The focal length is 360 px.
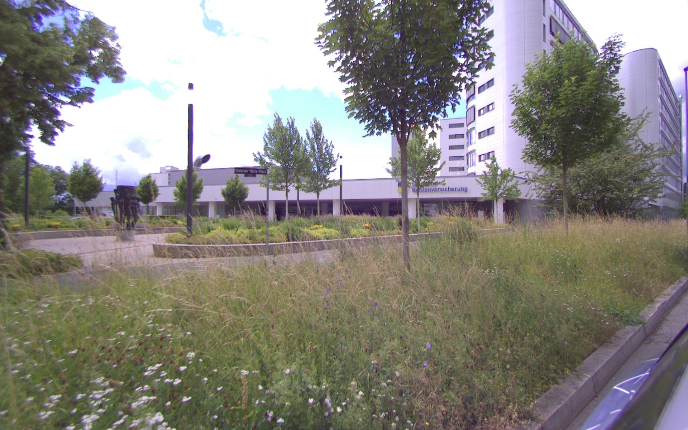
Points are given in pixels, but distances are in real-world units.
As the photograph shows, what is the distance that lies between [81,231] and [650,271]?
3031cm

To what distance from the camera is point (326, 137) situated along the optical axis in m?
22.8

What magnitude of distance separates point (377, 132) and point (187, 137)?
9691 millimetres

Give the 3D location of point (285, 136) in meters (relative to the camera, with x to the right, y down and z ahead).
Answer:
(-3.00, -3.97, 19.69)

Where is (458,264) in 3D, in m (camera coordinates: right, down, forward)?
(2.13, 0.92, 6.35)

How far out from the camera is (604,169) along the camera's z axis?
17.1 m

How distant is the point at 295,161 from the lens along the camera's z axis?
20.5 meters

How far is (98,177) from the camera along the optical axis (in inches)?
1252

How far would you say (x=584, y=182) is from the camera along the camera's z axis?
57.8 feet

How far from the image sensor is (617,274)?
21.5 feet

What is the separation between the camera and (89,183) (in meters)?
30.6

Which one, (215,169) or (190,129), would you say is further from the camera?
(215,169)

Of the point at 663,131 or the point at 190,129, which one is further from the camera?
the point at 663,131

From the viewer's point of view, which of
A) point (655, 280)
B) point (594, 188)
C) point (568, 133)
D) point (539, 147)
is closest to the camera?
point (655, 280)

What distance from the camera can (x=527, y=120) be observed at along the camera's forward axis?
38.9ft

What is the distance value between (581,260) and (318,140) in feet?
59.8

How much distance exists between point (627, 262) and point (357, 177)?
1502 inches

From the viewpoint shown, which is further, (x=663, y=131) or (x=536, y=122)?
(x=663, y=131)

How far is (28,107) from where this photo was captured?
10724mm

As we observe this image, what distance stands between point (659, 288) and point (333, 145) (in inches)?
741

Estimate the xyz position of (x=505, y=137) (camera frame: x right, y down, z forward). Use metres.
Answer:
(21.85, -9.31, 46.69)

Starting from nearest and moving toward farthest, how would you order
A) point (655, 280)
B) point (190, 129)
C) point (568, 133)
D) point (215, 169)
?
point (655, 280), point (568, 133), point (190, 129), point (215, 169)

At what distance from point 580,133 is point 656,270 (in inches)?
192
